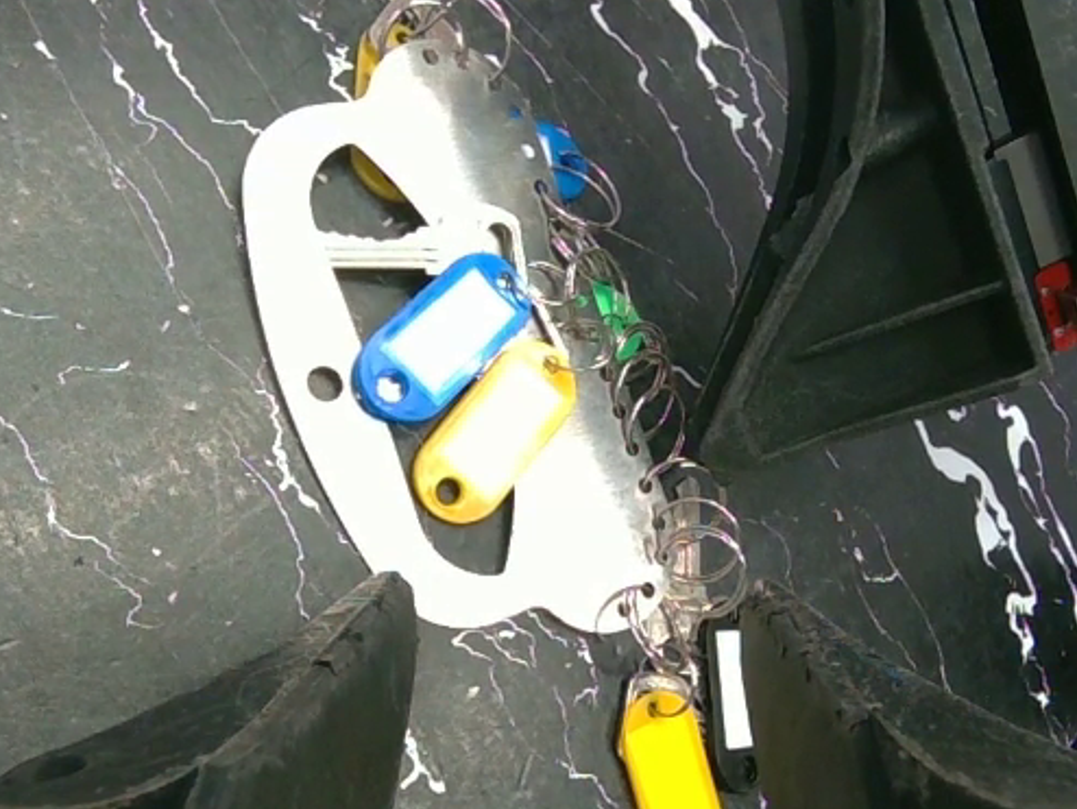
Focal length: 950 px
Input: Someone meant to say 'the right one' of the yellow-tagged key near [495, 428] and the loose yellow key near [672, 764], as the camera sees them, but said 'the left one' by mistake. Which did they intend, the yellow-tagged key near [495, 428] or the loose yellow key near [672, 764]?
[A] the loose yellow key
[B] the yellow-tagged key
Output: [A]
Input: Zoomed in at the bottom of this image and scrolling up, which of the loose yellow key near [672, 764] or the yellow-tagged key near [495, 428] comes into view first?
[A] the loose yellow key
[B] the yellow-tagged key
Output: [A]
Input: To bring the blue-tagged key near [441, 336] horizontally closer to the loose yellow key near [672, 764], is moving it rightward in the image the wrong way?
[A] no
[B] yes
Output: [A]
Input: Looking from the bottom of the picture upward, is the loose yellow key near [672, 764] seen later than the yellow-tagged key near [495, 428]?
[A] no
[B] yes
Output: [A]
